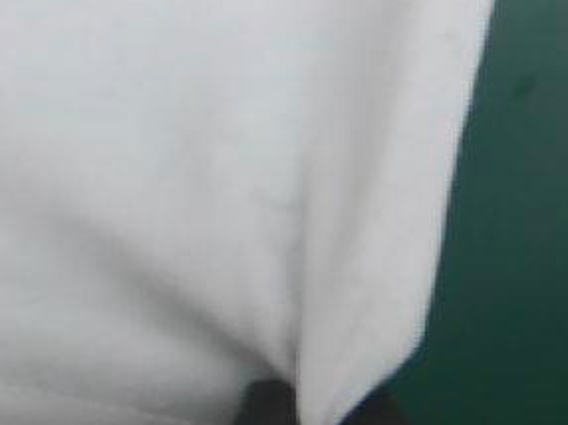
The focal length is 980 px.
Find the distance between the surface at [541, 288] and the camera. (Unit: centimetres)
About 20.0 centimetres.
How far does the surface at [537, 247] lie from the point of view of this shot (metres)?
About 0.197 metres.
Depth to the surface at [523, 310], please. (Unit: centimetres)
About 20.1 centimetres.
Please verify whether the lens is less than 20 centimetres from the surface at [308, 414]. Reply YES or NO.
YES.
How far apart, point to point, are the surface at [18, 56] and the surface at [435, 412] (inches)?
About 4.4 inches.
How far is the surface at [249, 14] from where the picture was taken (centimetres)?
About 17.5 centimetres.
